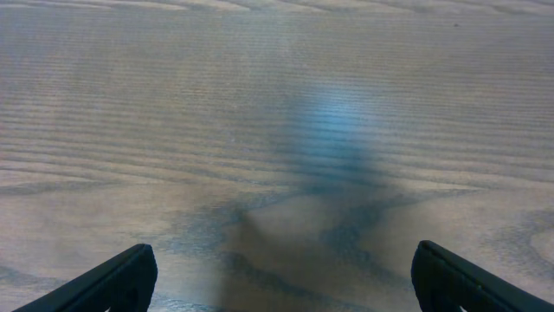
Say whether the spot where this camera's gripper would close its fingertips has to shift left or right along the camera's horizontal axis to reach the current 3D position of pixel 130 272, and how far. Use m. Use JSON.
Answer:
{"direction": "left", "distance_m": 0.042}

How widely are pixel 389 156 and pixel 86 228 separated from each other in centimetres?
21.5

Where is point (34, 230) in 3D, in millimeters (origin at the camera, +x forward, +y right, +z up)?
(185, -163, -49)

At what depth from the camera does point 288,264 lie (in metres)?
0.174

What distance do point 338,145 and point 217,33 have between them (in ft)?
0.515

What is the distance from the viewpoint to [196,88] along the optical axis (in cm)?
23.4

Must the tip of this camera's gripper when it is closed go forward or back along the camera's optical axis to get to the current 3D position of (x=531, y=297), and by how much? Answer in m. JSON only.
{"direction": "back", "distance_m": 0.036}

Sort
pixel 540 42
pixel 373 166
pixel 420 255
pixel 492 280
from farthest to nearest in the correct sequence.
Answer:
pixel 540 42, pixel 373 166, pixel 420 255, pixel 492 280

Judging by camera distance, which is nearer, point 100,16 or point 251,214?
point 251,214

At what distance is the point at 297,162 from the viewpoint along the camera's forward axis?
20.4 cm

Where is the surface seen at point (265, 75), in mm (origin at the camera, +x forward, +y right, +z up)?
(240, -12, 69)

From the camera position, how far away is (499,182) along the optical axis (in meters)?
0.196

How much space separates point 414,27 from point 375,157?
0.147 meters

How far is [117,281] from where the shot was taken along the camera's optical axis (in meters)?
0.074

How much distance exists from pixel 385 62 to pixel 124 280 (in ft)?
0.803

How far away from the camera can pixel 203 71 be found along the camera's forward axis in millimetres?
242

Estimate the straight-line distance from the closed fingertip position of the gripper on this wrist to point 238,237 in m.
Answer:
0.092

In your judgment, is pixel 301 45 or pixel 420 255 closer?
pixel 420 255

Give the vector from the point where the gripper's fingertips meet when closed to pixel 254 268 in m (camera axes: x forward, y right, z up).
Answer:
(0.078, -0.014, -0.035)

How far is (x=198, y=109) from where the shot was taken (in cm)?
22.5

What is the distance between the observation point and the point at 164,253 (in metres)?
0.178

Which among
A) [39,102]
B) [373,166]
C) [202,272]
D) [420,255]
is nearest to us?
[420,255]

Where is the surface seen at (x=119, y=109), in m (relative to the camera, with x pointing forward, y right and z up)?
(0.226, -0.130, 0.038)

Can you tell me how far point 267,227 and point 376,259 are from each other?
72 millimetres

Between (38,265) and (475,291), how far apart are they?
230mm

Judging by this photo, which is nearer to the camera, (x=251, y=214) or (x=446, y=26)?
(x=251, y=214)

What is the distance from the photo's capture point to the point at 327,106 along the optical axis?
0.740ft
